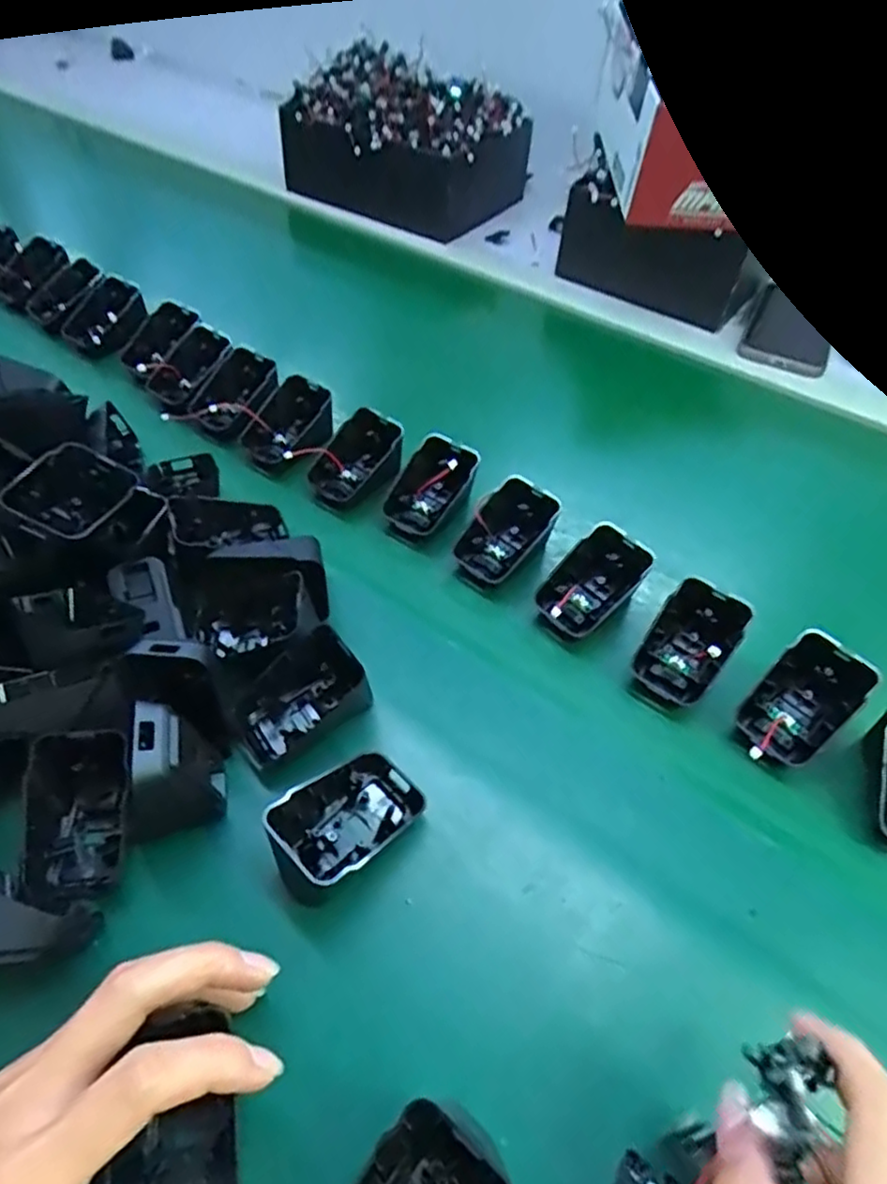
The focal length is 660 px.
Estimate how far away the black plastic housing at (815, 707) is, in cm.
35.6
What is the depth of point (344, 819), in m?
0.281
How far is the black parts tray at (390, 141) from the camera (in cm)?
72.4
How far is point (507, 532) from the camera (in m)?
0.402
